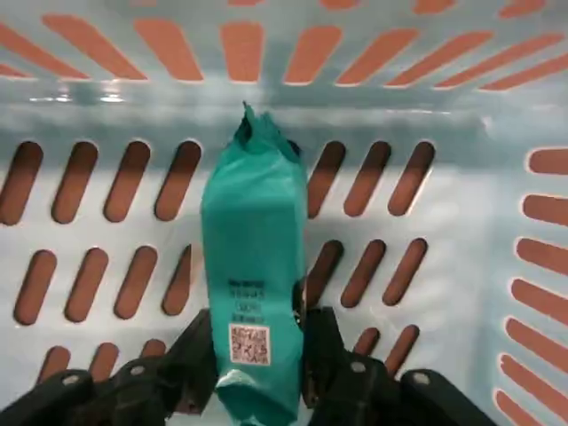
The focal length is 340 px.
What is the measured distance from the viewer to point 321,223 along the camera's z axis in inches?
6.45

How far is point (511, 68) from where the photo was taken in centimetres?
11.1

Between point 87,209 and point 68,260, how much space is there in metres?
0.025

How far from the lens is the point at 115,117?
0.144 metres

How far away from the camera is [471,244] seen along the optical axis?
173 millimetres

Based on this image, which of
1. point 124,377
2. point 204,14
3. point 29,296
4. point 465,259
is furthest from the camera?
point 465,259

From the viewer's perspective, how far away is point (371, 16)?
0.245 ft

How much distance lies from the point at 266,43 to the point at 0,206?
0.136 meters

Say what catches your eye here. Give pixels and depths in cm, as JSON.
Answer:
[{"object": "potato chips", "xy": [255, 276], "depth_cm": 10.3}]

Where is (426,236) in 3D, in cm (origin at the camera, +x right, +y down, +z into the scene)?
(7.0, 1.0, 17.1)

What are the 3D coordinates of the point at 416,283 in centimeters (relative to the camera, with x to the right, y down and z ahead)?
(6.7, 3.4, 17.6)

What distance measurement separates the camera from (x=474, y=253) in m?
0.174

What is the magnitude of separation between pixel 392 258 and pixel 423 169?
1.80 inches

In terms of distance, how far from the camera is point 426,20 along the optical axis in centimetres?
7.7

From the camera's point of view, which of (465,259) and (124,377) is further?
(465,259)

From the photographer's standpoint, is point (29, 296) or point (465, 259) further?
point (465, 259)

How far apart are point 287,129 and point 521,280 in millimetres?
125

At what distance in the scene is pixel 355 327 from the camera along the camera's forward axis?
0.177 metres
